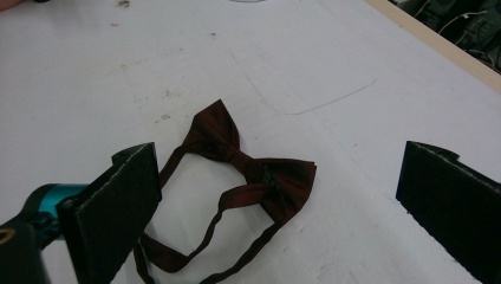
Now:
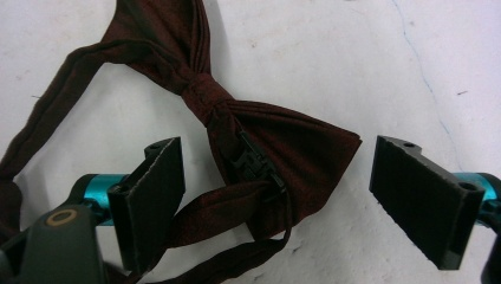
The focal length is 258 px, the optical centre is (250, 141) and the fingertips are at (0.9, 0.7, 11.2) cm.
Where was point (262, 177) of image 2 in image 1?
[270, 184]
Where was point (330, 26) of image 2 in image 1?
[289, 125]
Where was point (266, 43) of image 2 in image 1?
[262, 136]
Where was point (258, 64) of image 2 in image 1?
[260, 146]
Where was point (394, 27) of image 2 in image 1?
[318, 122]
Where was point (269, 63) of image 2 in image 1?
[265, 144]
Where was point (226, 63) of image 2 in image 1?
[244, 147]
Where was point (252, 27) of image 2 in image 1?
[253, 131]
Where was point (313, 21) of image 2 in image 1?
[281, 125]
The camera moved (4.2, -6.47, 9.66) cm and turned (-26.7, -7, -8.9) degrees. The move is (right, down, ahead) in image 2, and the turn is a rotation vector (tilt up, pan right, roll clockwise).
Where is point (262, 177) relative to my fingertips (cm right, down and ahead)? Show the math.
Match in image 1: (270, 184)
Lens distortion: small
With the camera's turn undone = (270, 184) rotated by (26.7, 7, 8.9) degrees = (306, 66)
Shift in y = 66 − 177 = -111 px
Pixels from centre = 66 − 141 = -75 px
Depth = (focal length × move down − pixels from centre × move ahead) / shift = (258 × (-6.47) − (-75) × 9.66) / (-111) = (-1669.26 − (-724.5)) / (-111) = -944.76 / (-111) = 8.5 cm
Right of the camera = (x − centre x) × depth / focal length = (262 − 250) × 8.5 / 258 = 0.4 cm
Down from the camera = (y − centre y) × depth / focal length = (177 − 141) × 8.5 / 258 = 1.2 cm
Offset = (right, down, depth) − fingertips = (0.4, 1.2, 8.5) − (0.9, 0.7, 11.2) = (-0.5, 0.5, -2.7) cm
Between the fingers? maybe
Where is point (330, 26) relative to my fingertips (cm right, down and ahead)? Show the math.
Match in image 1: (289, 125)
Lens distortion: small
With the camera's turn undone = (289, 125) rotated by (26.7, 7, 8.9) degrees = (344, -1)
Shift in y = -1 − 26 = -27 px
Pixels from centre = -1 − 141 = -142 px
Depth = (focal length × move down − pixels from centre × move ahead) / shift = (258 × (-6.47) − (-142) × 9.66) / (-27) = (-1669.26 − (-1371.72)) / (-27) = -297.54 / (-27) = 11.0 cm
Right of the camera = (x − centre x) × depth / focal length = (330 − 250) × 11.0 / 258 = 3.4 cm
Down from the camera = (y − centre y) × depth / focal length = (26 − 141) × 11.0 / 258 = -4.9 cm
Offset = (right, down, depth) − fingertips = (3.4, -4.9, 11.0) − (0.9, 0.7, 11.2) = (2.5, -5.6, -0.2) cm
Between the fingers? no
